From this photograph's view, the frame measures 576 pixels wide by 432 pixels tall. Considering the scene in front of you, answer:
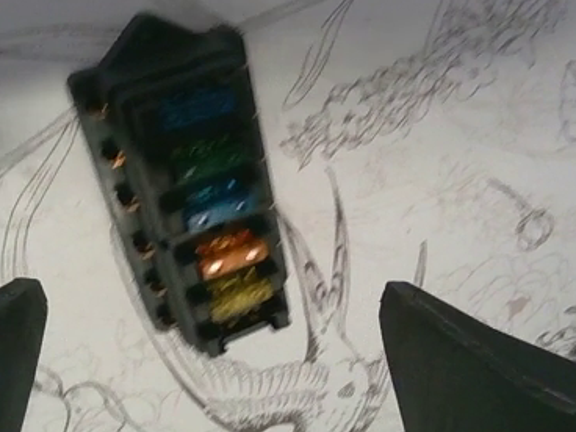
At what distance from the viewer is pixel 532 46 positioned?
0.779 feet

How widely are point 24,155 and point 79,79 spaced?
0.093 ft

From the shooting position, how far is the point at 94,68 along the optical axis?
169mm

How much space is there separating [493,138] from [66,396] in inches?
7.48

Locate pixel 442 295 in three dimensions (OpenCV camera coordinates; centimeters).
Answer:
(6.7, 3.5, 27.9)

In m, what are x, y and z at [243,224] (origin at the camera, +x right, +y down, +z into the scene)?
(-0.013, 0.002, 0.176)

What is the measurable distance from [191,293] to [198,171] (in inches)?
1.57

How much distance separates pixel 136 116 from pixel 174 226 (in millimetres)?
32

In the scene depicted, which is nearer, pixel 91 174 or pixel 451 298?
pixel 91 174

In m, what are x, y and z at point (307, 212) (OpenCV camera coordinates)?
(0.007, -0.001, 0.226)

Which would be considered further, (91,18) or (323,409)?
(323,409)

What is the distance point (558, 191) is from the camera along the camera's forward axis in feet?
0.924

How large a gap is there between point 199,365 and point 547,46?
7.03 inches

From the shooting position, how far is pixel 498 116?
9.66 inches

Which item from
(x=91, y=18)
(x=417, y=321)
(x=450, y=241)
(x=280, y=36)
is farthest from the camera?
(x=450, y=241)

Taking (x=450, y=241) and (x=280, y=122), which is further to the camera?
(x=450, y=241)

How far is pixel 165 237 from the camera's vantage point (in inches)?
6.54

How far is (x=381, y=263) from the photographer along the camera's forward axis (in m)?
0.254

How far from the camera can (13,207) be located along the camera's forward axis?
17.6 cm

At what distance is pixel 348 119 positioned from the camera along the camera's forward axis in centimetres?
21.5

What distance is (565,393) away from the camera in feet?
0.270

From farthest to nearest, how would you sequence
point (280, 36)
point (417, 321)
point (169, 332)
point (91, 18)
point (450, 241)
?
point (450, 241)
point (169, 332)
point (280, 36)
point (91, 18)
point (417, 321)

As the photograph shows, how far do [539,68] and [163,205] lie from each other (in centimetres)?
16.1
